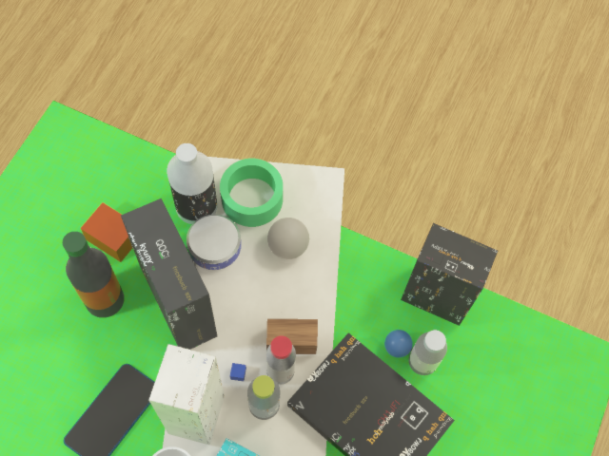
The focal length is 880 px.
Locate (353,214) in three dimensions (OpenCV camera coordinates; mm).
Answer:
(138, -39, 2469)

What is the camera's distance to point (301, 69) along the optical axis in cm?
265.8

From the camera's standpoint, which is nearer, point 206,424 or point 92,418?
point 206,424

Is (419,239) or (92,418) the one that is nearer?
(92,418)

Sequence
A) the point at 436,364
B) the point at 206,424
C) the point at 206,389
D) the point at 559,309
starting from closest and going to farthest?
the point at 206,389, the point at 206,424, the point at 436,364, the point at 559,309

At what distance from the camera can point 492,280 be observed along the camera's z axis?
2.401 m

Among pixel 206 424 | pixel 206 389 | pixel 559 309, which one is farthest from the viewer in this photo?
pixel 559 309

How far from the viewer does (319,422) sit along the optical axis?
1280mm

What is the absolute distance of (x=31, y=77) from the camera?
261.4 cm

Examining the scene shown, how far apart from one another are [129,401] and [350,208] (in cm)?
127.1

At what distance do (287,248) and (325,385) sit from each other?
0.218 meters

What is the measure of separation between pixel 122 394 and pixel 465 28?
1.851 m

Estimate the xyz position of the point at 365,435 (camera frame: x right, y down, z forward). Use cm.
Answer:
(8.9, 30.2, 127.4)

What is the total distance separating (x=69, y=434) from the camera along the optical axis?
128.4 centimetres

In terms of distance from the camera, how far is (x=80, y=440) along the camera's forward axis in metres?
1.281

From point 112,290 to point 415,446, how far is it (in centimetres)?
49.7

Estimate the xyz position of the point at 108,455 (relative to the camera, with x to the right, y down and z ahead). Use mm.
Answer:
(-282, 327, 1274)

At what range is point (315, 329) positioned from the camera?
1316 mm

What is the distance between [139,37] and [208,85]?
0.271m

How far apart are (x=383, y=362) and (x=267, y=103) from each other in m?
1.427

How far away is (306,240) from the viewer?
1.375 metres

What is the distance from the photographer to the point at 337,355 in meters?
1.321

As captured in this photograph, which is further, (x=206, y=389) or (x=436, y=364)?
(x=436, y=364)
